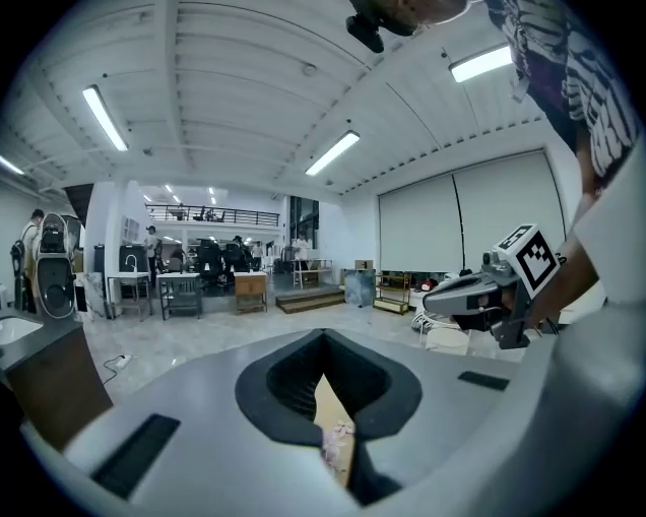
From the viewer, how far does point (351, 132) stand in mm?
1541

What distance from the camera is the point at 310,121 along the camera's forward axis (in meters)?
1.661

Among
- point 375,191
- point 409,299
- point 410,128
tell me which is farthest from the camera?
point 375,191

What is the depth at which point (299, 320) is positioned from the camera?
250.1 centimetres

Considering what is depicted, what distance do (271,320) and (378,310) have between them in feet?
6.679

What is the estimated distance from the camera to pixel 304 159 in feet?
8.314

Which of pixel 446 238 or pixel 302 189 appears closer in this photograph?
pixel 446 238

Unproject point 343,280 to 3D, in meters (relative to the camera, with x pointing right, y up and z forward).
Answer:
(0.582, -0.628, 4.244)

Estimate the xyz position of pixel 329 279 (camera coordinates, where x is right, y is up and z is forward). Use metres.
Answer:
(0.210, -0.684, 4.862)

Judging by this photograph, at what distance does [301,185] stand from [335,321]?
3.159 meters

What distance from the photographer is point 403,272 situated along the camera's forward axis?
3.152m

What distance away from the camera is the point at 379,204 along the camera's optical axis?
352.3cm

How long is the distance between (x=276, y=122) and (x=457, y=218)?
3.279m

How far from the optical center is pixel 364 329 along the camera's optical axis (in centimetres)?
211.5

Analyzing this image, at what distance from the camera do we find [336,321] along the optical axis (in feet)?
8.020

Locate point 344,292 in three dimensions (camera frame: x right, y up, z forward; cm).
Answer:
(55.0, -84.8, 379.8)

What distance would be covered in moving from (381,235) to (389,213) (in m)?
0.537

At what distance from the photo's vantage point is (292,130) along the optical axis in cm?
181.1

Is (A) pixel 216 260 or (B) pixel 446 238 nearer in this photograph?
(B) pixel 446 238

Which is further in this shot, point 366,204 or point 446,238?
point 366,204

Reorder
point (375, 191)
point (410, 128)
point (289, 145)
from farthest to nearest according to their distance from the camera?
point (375, 191), point (289, 145), point (410, 128)

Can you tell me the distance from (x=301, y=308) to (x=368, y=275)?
156.8cm

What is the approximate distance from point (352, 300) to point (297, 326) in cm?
149.7
